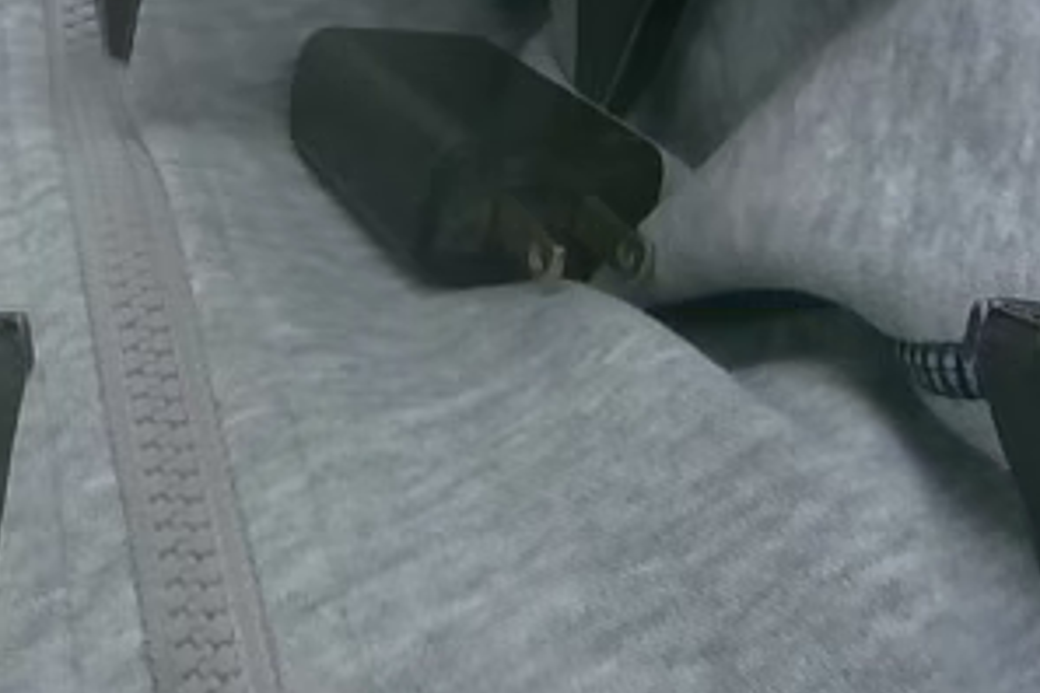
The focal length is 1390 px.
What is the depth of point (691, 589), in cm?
12.7
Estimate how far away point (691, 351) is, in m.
0.149
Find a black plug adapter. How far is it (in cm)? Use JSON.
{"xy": [474, 166], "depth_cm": 17.0}
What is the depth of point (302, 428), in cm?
14.9
